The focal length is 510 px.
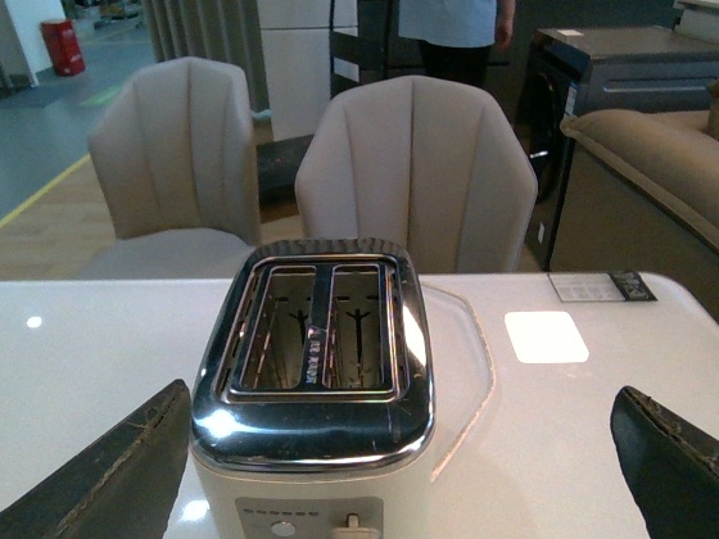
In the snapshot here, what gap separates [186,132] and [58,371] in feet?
3.144

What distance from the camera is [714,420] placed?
0.530 meters

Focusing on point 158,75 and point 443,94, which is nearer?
point 443,94

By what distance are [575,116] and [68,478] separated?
1994mm

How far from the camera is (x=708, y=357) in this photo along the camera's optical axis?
61.0 centimetres

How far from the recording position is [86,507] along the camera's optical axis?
0.066 m

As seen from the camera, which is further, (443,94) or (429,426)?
(443,94)

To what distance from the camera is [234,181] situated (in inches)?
55.42

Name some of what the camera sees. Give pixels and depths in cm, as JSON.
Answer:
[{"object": "tan sofa", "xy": [665, 177], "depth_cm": 128.2}]

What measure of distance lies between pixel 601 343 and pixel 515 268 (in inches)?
19.38

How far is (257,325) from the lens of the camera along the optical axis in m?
0.370

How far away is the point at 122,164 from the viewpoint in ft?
4.617

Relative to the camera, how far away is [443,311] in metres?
0.691

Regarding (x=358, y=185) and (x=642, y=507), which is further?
(x=358, y=185)

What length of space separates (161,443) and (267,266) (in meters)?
0.351

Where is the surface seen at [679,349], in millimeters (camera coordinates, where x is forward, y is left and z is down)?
(623, -395, 99)

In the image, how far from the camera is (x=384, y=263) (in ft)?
1.418

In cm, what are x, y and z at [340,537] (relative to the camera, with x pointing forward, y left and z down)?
(28.1, 1.0, 15.1)
